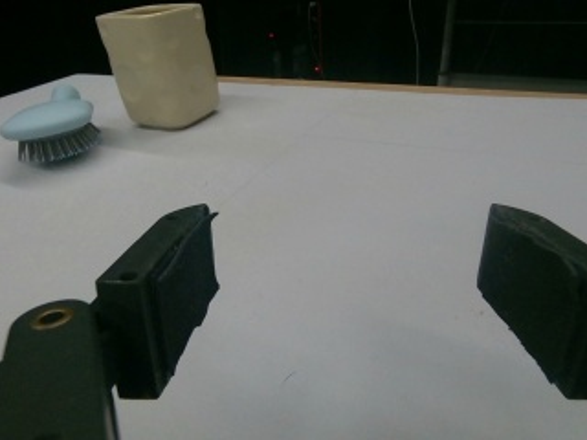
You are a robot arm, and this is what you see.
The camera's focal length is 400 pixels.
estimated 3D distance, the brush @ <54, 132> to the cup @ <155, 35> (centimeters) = 12
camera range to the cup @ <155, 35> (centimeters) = 35
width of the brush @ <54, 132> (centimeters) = 5
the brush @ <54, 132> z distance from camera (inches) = 13
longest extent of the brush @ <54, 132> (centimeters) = 8
